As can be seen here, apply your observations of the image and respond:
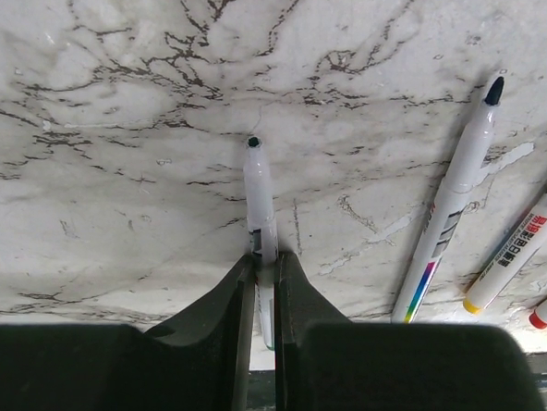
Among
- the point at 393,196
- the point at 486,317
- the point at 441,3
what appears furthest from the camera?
the point at 486,317

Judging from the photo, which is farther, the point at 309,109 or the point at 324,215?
the point at 324,215

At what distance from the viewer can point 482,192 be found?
0.414ft

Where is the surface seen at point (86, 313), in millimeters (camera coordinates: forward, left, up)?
(172, 89, -51)

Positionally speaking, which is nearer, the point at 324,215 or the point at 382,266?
the point at 324,215

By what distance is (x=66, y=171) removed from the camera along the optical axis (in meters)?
0.112

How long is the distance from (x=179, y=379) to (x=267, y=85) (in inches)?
2.85

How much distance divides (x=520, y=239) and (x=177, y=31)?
0.453ft

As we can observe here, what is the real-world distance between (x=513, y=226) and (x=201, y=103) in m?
0.127

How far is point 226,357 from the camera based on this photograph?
73mm

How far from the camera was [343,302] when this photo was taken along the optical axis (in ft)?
0.577

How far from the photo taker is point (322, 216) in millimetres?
132

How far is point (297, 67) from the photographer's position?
9.2cm

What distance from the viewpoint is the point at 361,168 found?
11.7 centimetres

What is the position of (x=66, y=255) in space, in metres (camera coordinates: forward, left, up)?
(0.141, 0.081, -0.020)

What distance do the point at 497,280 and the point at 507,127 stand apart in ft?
0.245

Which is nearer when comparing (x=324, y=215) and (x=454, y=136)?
(x=454, y=136)

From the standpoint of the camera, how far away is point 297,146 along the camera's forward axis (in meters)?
0.109

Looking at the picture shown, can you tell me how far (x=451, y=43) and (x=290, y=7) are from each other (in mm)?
41

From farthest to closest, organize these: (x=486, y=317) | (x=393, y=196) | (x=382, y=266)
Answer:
1. (x=486, y=317)
2. (x=382, y=266)
3. (x=393, y=196)

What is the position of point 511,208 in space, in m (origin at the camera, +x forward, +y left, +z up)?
(0.133, -0.090, -0.001)

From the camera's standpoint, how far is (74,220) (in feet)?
0.419

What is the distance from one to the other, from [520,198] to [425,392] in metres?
0.128
